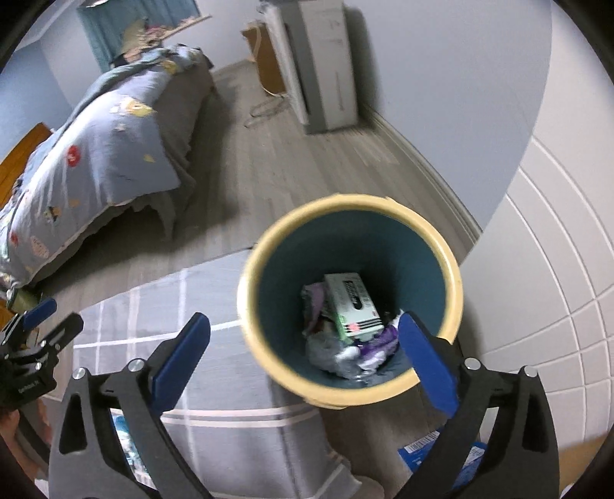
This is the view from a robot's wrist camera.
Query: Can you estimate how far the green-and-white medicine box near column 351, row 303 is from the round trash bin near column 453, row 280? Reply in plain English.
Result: From the round trash bin near column 453, row 280 to the green-and-white medicine box near column 351, row 303 it is 19.7 cm.
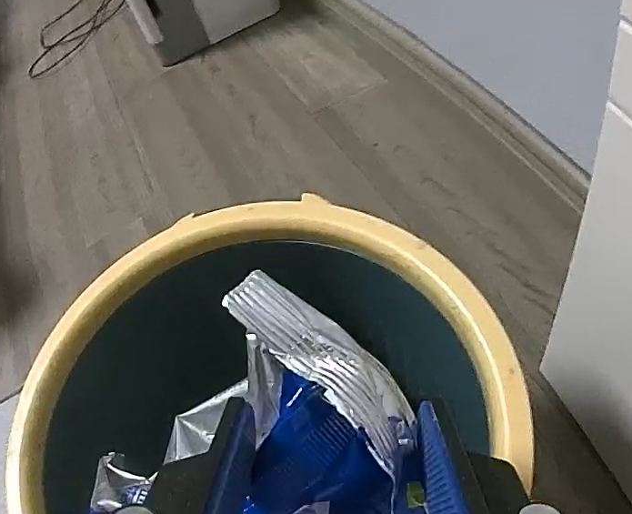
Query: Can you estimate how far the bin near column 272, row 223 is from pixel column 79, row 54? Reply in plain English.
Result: From pixel column 79, row 54 to the bin near column 272, row 223 it is 97.2 cm.
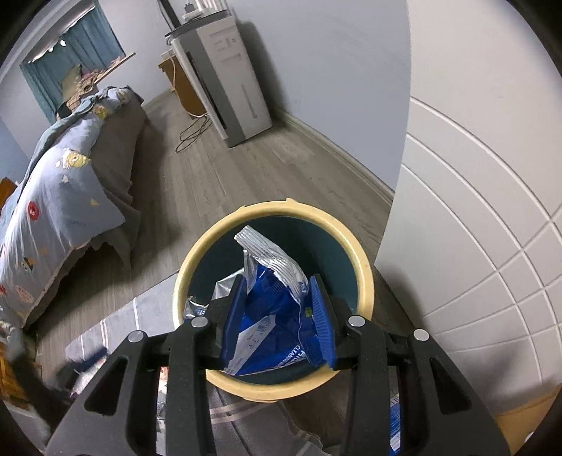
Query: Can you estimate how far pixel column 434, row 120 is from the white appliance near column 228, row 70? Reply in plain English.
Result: From the white appliance near column 228, row 70 to pixel column 434, row 120 it is 78.5 cm.
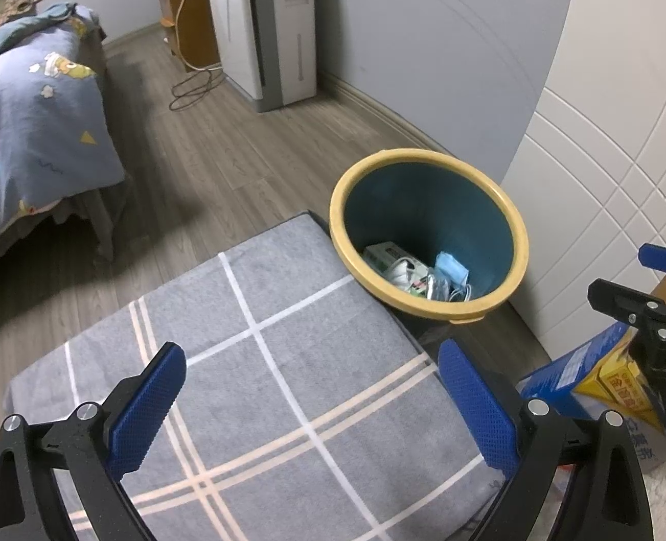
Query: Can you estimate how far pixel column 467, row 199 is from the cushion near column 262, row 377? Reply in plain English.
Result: From the cushion near column 262, row 377 to pixel column 467, row 199 it is 37.6 cm.
